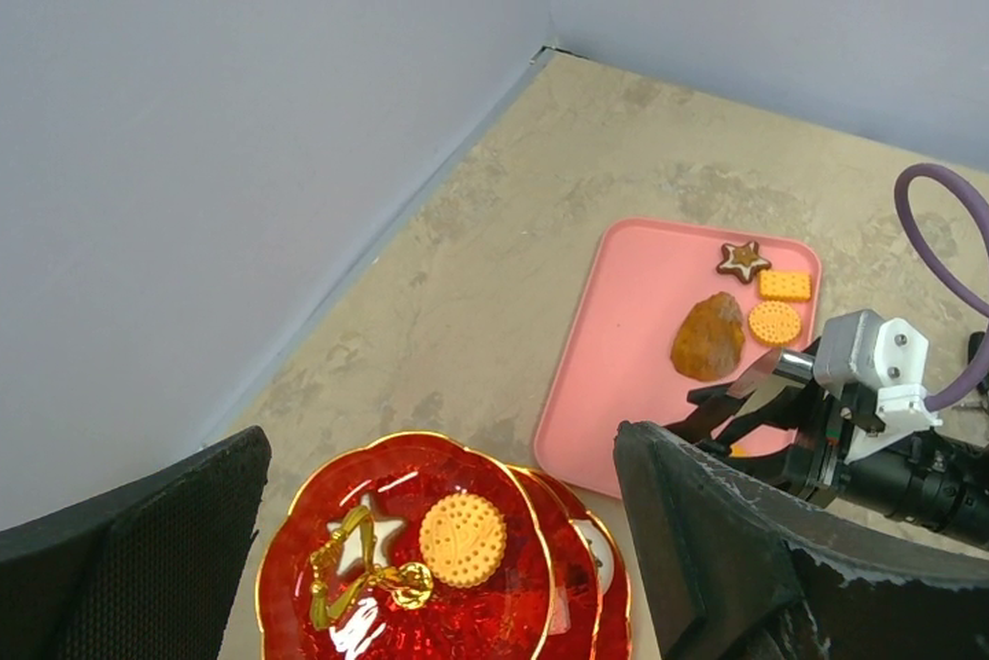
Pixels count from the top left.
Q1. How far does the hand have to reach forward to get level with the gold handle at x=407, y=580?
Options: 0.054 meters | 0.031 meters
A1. 0.031 meters

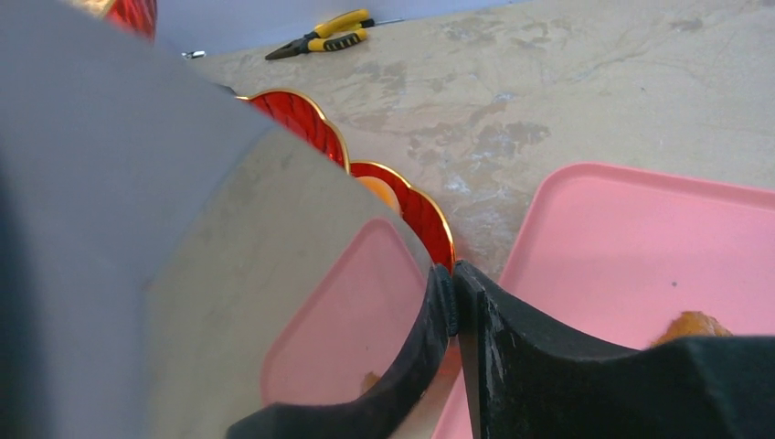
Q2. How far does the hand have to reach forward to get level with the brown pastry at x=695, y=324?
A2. 0.014 meters

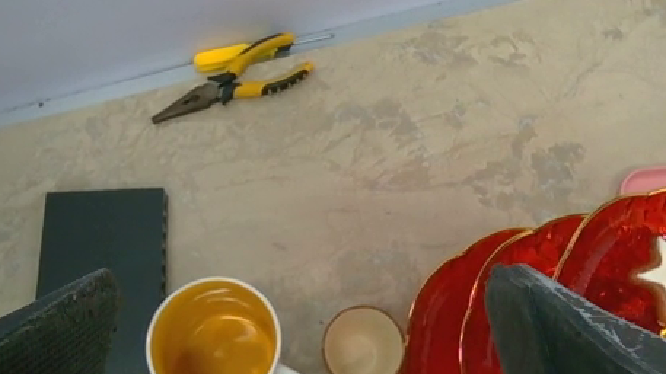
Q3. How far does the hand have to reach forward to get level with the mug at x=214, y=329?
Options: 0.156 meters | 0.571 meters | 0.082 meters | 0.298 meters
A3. 0.156 meters

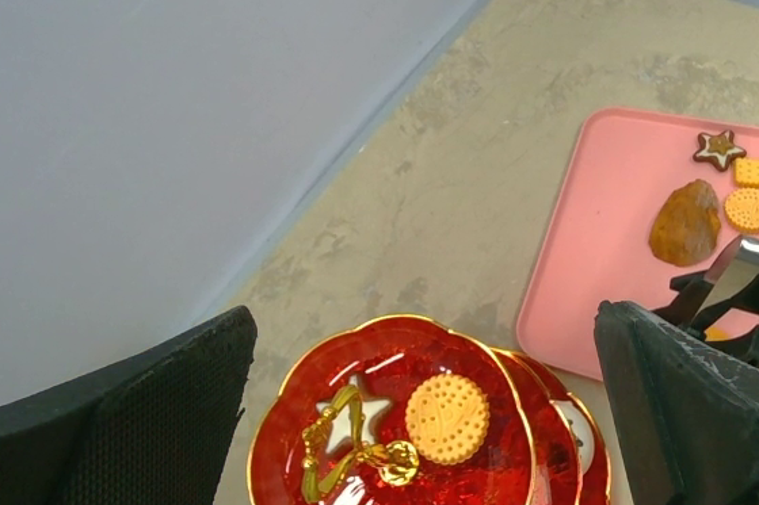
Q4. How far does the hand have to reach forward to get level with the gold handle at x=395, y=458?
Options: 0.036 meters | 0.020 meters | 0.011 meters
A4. 0.036 meters

